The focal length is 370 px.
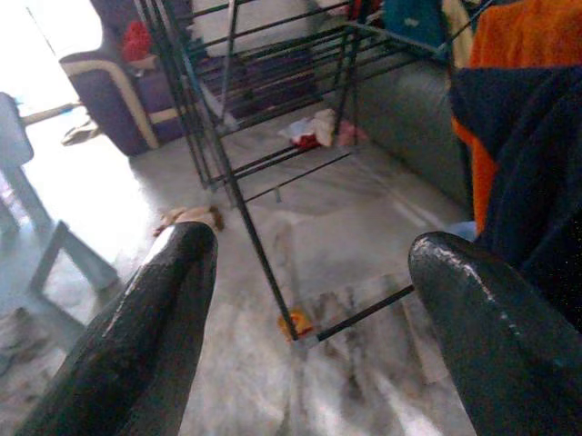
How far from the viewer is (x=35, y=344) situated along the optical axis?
1013 mm

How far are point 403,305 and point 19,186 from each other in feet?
3.306

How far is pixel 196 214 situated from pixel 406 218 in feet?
2.166

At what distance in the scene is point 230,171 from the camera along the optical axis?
27.19 inches

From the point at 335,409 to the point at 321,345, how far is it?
5.72 inches

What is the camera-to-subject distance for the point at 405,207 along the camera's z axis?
117.3 cm

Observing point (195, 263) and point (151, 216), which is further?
point (151, 216)

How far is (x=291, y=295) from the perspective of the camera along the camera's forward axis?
0.993m

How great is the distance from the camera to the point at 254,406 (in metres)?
0.804

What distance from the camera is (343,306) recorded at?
94.4cm

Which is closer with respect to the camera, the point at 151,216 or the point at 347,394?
the point at 347,394

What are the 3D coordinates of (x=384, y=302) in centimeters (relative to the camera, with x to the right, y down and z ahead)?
(22.2, 21.2, 90.9)

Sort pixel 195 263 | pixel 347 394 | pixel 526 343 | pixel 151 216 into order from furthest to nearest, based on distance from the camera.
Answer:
pixel 151 216 → pixel 347 394 → pixel 195 263 → pixel 526 343

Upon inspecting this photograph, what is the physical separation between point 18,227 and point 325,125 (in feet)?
3.388

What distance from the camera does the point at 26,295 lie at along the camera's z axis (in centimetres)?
82.4

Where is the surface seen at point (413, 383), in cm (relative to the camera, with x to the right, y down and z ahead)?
(25.5, 35.8, 78.9)

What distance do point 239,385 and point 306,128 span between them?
38.66 inches

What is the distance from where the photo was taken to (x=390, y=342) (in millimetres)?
859

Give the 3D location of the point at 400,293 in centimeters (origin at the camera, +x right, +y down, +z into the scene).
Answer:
(26.5, 19.2, 92.0)

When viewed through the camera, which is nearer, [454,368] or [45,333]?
[454,368]

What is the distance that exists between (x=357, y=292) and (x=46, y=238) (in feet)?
2.643

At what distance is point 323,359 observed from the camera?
858mm

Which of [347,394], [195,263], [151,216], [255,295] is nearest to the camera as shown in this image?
[195,263]
